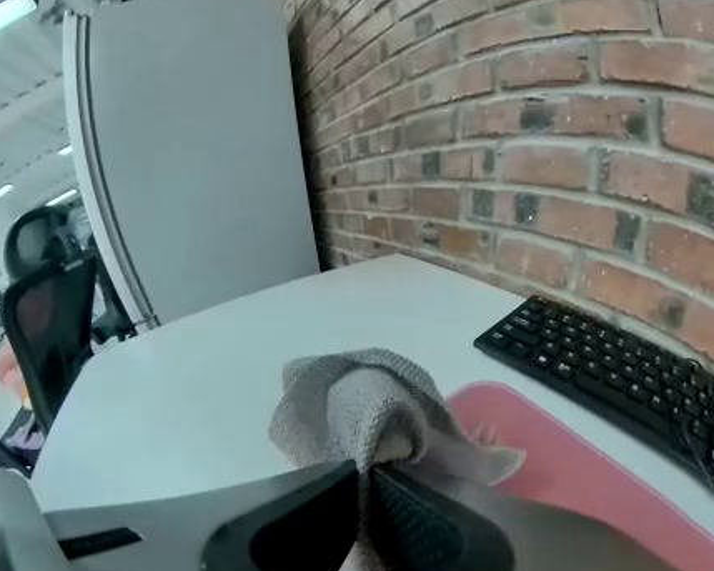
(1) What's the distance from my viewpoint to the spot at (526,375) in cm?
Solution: 16.8 centimetres
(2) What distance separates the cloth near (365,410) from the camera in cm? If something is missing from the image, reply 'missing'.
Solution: 10.0 centimetres
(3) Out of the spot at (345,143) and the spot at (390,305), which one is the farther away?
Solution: The spot at (345,143)
